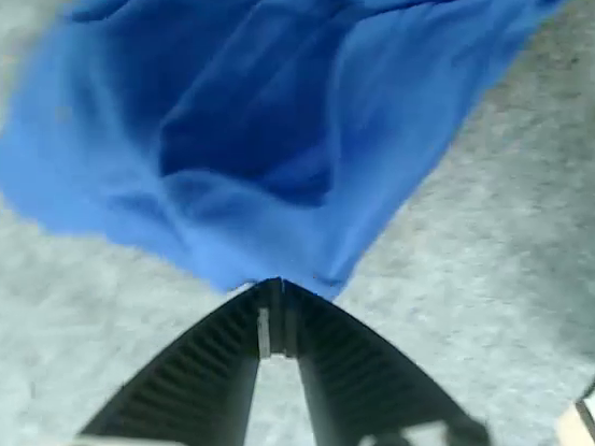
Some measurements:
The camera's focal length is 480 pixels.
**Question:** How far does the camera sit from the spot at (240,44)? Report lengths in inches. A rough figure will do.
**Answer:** roughly 6 inches

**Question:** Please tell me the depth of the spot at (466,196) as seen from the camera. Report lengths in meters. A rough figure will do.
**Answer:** roughly 0.18 meters

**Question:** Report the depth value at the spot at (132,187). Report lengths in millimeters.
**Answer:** roughly 151 millimeters

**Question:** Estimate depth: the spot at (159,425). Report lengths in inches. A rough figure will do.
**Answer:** roughly 3 inches

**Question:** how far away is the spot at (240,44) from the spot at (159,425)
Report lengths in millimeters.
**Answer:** roughly 106 millimeters

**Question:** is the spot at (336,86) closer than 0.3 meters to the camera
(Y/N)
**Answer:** Y

